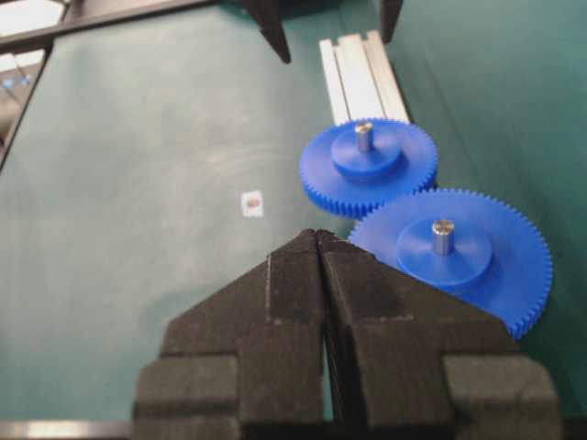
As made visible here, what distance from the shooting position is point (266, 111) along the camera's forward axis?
0.631 meters

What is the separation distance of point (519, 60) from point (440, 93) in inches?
3.68

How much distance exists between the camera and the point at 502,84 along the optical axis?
1.913 ft

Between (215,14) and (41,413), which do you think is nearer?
(41,413)

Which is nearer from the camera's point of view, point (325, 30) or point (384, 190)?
point (384, 190)

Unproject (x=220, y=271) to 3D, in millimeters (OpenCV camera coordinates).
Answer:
(-56, 35, 486)

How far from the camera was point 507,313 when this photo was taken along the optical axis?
34.7 cm

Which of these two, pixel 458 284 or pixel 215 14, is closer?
pixel 458 284

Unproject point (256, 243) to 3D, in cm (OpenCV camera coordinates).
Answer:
(-2.8, 1.3, 50.0)

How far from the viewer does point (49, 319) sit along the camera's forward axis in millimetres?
488

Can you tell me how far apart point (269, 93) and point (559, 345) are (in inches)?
15.79

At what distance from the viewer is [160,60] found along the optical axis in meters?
0.754

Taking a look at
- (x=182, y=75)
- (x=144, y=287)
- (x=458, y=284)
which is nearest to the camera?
(x=458, y=284)

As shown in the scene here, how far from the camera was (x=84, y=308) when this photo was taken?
1.603 ft

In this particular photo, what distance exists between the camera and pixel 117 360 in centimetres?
44.6

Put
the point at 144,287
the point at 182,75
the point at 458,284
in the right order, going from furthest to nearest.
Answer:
the point at 182,75 → the point at 144,287 → the point at 458,284

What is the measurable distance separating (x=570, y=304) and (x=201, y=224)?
0.303m

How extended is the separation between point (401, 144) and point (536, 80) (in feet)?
0.674

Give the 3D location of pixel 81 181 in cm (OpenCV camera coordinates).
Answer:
(-21.3, -4.8, 61.0)

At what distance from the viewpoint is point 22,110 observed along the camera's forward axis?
746 millimetres

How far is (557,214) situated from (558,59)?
21.7 centimetres

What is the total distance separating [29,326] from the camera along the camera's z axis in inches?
19.17

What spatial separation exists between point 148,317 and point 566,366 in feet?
0.987
